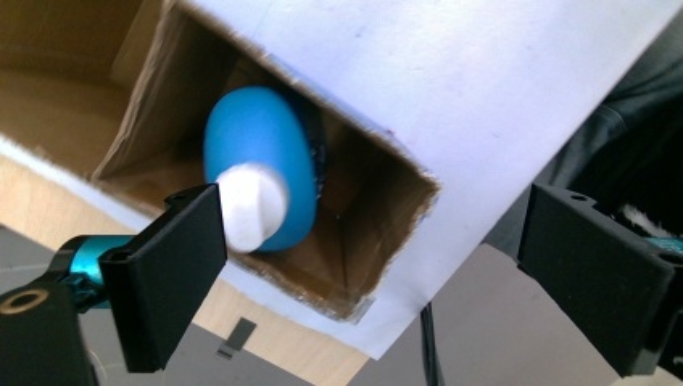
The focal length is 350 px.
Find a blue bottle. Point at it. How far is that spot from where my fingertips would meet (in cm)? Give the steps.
Where the fingertips would meet: pixel (371, 216), depth ≈ 11.4 cm
Blue bottle: pixel (260, 164), depth ≈ 15.5 cm
Ahead = object depth - fingertip depth = 15.5 - 11.4 = 4.1 cm
Right of the fingertips ≈ -4.6 cm
Down from the fingertips ≈ -2.0 cm
Distance = √(ahead² + right² + down²) = √(4.1² + (-4.6)² + (-2.0)²) = 6.5 cm
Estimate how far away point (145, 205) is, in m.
0.177
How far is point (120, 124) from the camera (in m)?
0.240
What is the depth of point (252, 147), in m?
0.159
